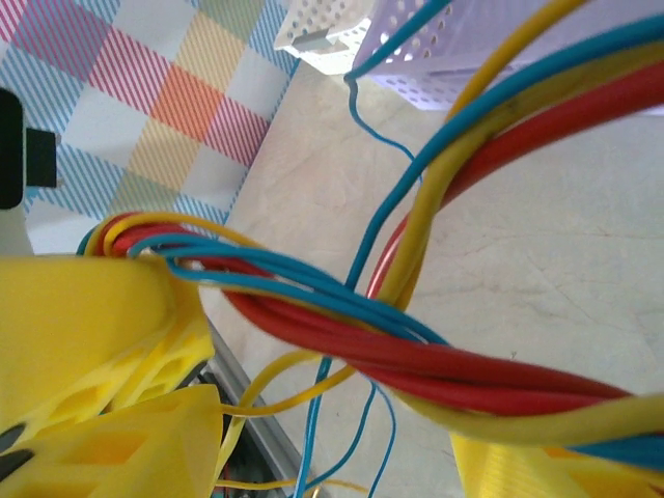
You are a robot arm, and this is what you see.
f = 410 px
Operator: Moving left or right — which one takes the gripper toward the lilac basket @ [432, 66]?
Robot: right
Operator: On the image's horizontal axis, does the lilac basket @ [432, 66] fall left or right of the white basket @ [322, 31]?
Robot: right
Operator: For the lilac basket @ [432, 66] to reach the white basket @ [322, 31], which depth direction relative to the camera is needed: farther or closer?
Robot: farther
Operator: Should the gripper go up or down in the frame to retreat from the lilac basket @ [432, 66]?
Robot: down
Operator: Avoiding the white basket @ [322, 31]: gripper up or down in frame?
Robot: down
